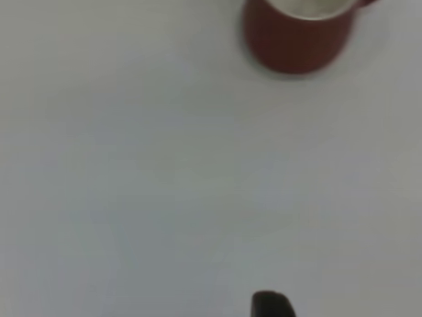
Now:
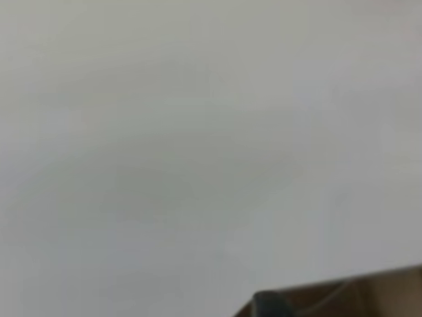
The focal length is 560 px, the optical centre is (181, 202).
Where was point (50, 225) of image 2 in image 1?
[118, 297]
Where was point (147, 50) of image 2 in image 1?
[252, 120]
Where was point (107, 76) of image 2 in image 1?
[204, 143]
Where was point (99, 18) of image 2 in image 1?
[207, 75]
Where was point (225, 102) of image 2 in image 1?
[325, 196]
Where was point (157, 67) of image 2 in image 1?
[259, 142]
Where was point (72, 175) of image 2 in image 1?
[149, 246]
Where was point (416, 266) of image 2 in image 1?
out of view
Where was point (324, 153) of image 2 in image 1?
out of view
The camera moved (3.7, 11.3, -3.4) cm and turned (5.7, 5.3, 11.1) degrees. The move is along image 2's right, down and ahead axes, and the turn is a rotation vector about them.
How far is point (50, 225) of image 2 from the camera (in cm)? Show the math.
Same point in image 1: (118, 297)
Lens distortion: small
Corrected for the turn = (118, 297) rotated by (-5.7, -5.3, -11.1) degrees = (89, 373)
Disparity in y = 373 − 225 = 148 px
Pixels from centre = 373 − 202 = 171 px
Depth = (focal length × move down − pixels from centre × move ahead) / disparity = (560 × 11.3 − 171 × (-3.4)) / 148 = (6328 − (-581.4)) / 148 = 6909.4 / 148 = 46.7 cm
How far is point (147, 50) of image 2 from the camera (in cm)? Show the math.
Same point in image 1: (252, 120)
Lens distortion: small
Corrected for the turn = (252, 120) rotated by (-5.7, -5.3, -11.1) degrees = (188, 169)
Disparity in y = 169 − 50 = 119 px
Pixels from centre = 169 − 202 = -33 px
Depth = (focal length × move down − pixels from centre × move ahead) / disparity = (560 × 11.3 − (-33) × (-3.4)) / 119 = (6328 − 112.2) / 119 = 6215.8 / 119 = 52.2 cm
